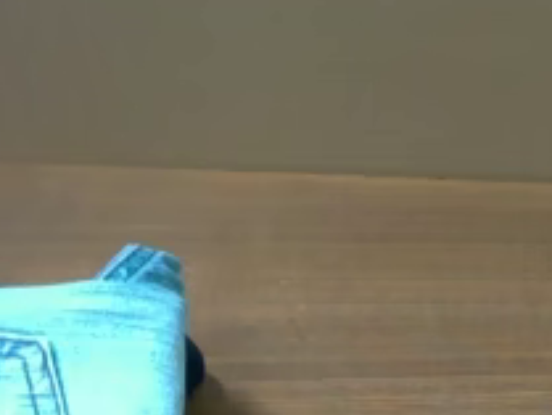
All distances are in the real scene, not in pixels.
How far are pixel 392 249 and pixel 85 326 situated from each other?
0.749 feet

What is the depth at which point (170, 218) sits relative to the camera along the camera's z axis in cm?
57.0

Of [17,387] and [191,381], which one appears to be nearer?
[17,387]

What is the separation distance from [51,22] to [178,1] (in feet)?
0.27

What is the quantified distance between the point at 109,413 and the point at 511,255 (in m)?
0.28

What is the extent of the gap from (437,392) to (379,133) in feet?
0.81

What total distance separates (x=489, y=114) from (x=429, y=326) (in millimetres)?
196

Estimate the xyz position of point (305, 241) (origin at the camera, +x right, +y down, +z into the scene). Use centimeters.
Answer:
(1.9, 2.1, 53.5)

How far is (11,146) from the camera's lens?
653mm

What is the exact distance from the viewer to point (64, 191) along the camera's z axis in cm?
61.3

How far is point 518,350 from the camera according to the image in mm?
416

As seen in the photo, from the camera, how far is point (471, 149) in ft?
1.94

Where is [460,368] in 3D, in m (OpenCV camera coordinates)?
(0.089, 0.078, 0.407)

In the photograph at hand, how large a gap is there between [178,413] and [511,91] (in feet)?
1.14

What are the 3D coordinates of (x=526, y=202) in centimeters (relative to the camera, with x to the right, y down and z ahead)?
(17.0, -0.5, 56.9)

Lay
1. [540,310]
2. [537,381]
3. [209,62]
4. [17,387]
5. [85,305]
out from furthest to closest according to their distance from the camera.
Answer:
[209,62], [540,310], [537,381], [85,305], [17,387]

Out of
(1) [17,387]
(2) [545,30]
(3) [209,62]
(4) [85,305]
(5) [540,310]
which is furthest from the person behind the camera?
(3) [209,62]

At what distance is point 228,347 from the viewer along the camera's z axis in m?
0.44

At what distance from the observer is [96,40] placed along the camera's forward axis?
23.78 inches

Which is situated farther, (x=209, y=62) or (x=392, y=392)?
(x=209, y=62)

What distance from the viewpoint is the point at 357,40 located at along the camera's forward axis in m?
0.57

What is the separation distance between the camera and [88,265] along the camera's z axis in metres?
0.52
